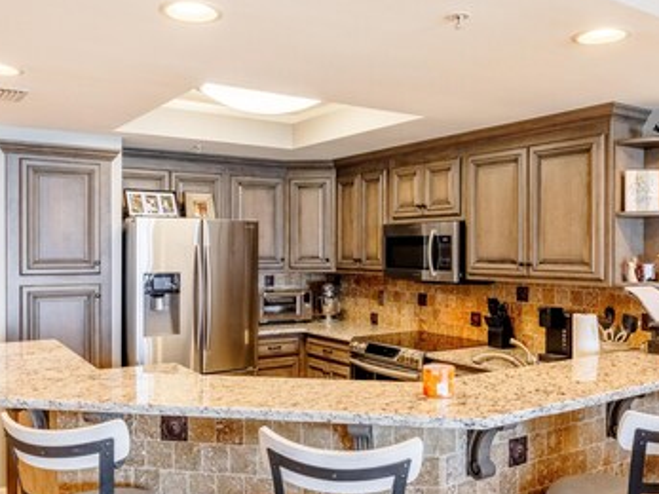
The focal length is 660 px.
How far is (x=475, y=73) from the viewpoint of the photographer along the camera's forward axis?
267 cm

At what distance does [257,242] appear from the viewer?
4.61 meters

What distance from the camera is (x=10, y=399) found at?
2031mm

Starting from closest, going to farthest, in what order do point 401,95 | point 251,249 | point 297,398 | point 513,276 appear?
point 297,398 < point 401,95 < point 513,276 < point 251,249

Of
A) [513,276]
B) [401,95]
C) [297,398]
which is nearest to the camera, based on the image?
[297,398]

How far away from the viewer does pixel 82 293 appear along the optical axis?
13.4ft

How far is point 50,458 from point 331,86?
1.89 m

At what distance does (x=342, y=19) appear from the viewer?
81.0 inches

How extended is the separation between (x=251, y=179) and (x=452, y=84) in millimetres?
2493

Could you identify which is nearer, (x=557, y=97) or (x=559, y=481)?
(x=559, y=481)

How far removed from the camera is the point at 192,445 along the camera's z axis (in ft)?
7.14

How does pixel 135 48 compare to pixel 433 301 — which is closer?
pixel 135 48

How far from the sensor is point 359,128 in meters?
4.14

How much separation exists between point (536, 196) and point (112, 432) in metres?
2.68

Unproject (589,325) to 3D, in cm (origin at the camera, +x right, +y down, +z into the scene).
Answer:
(124, 38, 311)

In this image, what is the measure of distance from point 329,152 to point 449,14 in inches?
115

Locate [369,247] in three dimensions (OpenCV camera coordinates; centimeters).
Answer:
(30, 1, 493)

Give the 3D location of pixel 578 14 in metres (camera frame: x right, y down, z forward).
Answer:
(0.74, -0.69, 1.94)

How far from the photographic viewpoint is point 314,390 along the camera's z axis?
217 centimetres

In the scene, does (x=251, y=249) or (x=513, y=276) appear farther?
(x=251, y=249)

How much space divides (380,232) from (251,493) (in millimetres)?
2896

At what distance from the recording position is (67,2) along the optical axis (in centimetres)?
193

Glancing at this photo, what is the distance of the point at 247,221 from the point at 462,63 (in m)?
2.46
